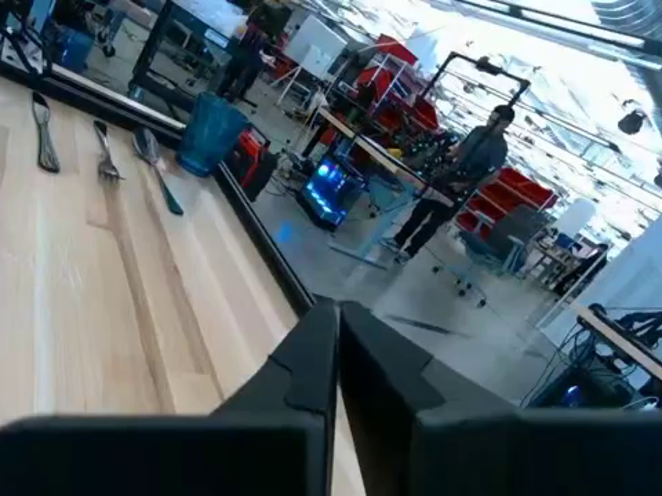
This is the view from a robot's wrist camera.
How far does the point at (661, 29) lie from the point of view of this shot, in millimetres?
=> ~3716 millimetres
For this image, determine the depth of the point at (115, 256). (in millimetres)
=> ~380 millimetres
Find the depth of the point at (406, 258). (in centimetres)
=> ~381 centimetres
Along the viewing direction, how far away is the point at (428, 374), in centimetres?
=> ~7 centimetres
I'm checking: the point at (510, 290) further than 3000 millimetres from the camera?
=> yes
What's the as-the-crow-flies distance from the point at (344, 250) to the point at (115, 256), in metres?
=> ~3.10 metres
